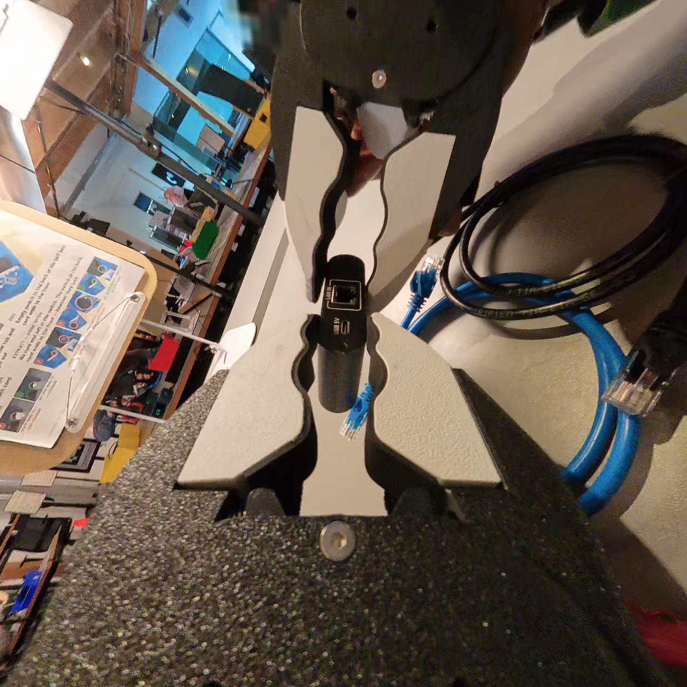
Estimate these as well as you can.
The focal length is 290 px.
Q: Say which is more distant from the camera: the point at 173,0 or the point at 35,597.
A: The point at 173,0 is the more distant one.
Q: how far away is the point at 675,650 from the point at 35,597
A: Estimated: 4353 mm.
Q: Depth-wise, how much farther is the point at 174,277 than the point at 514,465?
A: Close to 1880 mm.
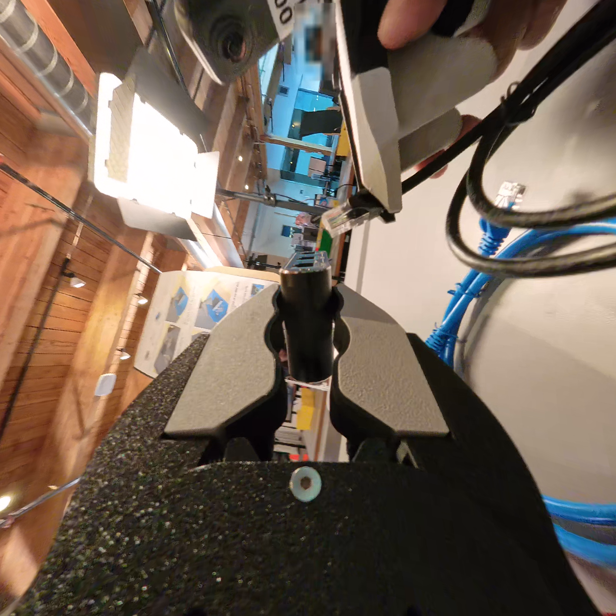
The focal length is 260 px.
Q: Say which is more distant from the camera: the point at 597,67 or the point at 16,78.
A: The point at 16,78 is the more distant one.
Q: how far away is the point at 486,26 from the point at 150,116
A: Estimated: 671 mm.
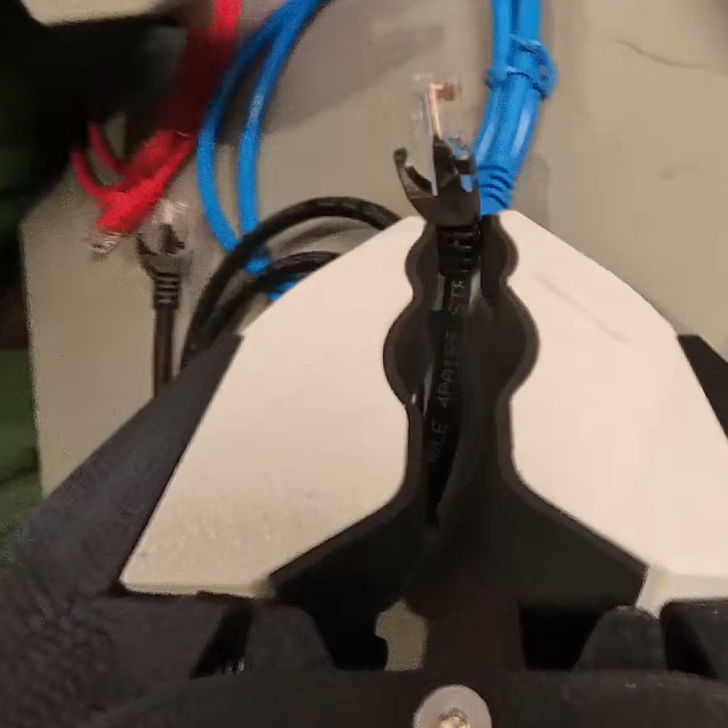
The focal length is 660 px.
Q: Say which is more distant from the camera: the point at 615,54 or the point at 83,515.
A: The point at 615,54 is the more distant one.
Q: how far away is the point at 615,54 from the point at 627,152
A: Estimated: 28 mm.
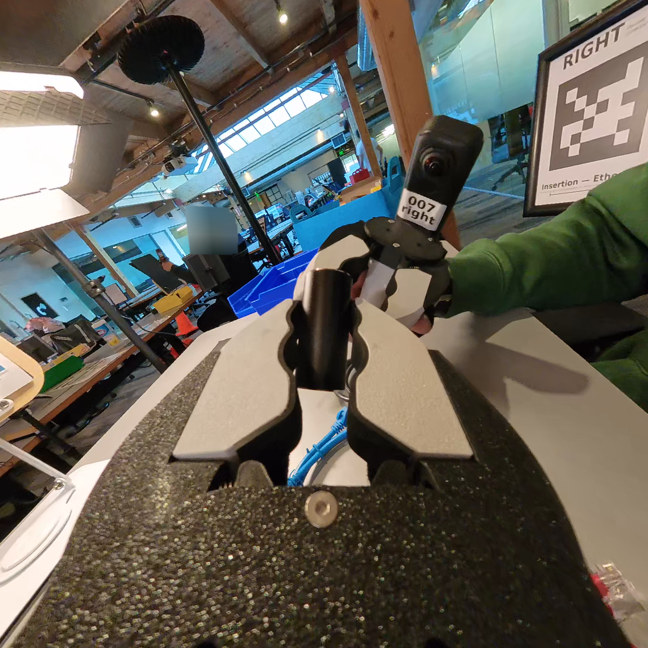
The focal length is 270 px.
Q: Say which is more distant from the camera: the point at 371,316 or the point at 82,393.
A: The point at 82,393 is the more distant one.
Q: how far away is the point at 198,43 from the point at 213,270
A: Estimated: 1233 mm.
